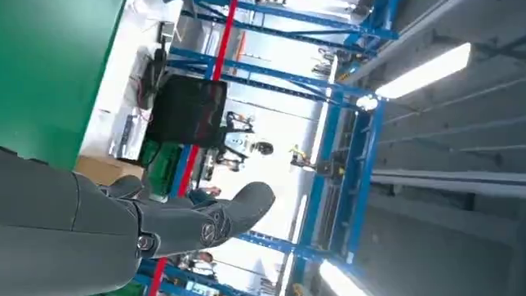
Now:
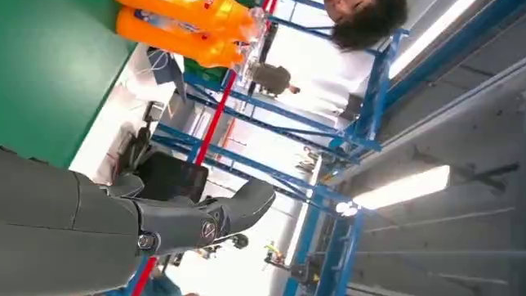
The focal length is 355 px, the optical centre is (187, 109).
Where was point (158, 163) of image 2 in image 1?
[175, 86]
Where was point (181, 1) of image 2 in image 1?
out of view
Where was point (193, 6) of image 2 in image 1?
out of view
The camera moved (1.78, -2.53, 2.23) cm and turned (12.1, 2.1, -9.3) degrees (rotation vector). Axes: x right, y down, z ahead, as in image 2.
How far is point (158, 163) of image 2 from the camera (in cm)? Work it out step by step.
Same point in image 1: (175, 86)
Lens distortion: small
With the camera's turn undone = (175, 86) rotated by (-12.1, -2.1, 9.3) degrees = (160, 158)
Parallax in y = 158 − 163 = -5 px, too small to triangulate
Estimated depth ≈ 216.4 cm
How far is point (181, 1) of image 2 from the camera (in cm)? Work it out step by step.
Same point in image 1: out of view, so can't triangulate
Estimated depth ≈ 64.0 cm
